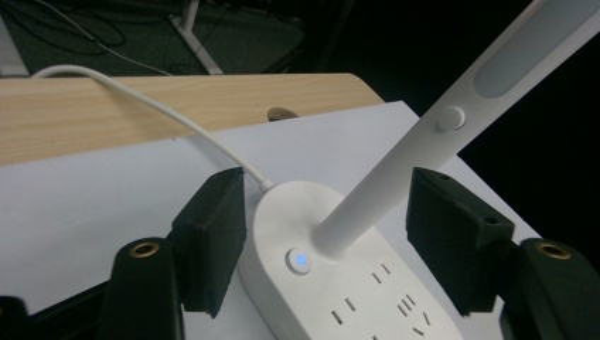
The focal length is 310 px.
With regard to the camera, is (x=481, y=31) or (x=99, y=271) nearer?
(x=99, y=271)

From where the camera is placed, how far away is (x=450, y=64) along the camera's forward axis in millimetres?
819

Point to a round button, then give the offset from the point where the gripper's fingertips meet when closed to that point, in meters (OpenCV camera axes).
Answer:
[300, 259], offset (-0.009, 0.044, 0.062)

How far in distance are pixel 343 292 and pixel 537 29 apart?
0.150m

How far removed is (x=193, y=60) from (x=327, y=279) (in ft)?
5.133

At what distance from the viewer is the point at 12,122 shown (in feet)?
0.678

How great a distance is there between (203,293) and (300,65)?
1.458m

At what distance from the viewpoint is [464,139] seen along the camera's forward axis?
0.124 m

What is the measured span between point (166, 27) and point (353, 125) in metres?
1.581

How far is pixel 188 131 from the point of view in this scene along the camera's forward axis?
0.898 ft

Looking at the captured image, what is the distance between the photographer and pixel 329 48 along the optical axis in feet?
4.123

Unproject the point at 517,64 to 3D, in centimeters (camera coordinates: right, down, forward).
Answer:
(7.4, -3.6, 10.3)

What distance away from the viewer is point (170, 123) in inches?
10.65

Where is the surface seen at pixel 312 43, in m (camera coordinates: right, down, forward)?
(0.053, -0.574, 1.387)

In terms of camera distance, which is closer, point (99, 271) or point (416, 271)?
point (99, 271)

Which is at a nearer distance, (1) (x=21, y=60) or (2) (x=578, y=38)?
(2) (x=578, y=38)

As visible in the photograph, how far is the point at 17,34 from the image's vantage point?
1.128 m

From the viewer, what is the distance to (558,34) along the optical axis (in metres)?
0.095
